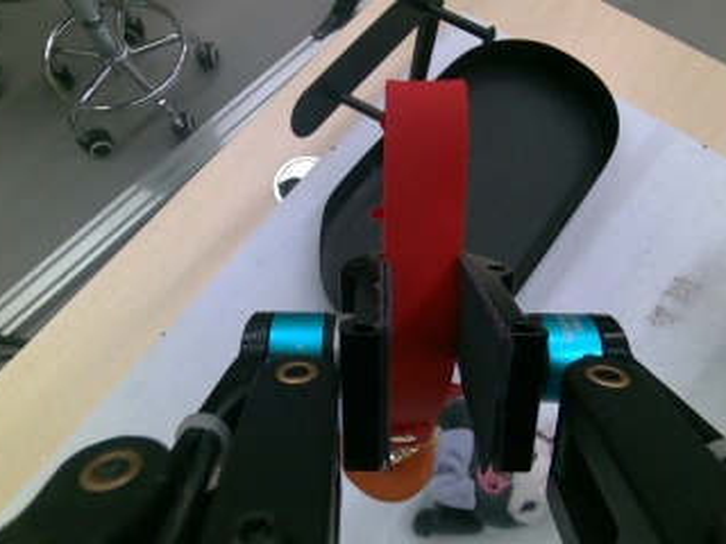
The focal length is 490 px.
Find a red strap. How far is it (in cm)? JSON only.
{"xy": [425, 119], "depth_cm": 9.4}
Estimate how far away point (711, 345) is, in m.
0.367
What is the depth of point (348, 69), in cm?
21.7
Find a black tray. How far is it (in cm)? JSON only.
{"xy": [543, 112], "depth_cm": 43.6}
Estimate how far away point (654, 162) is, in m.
0.421
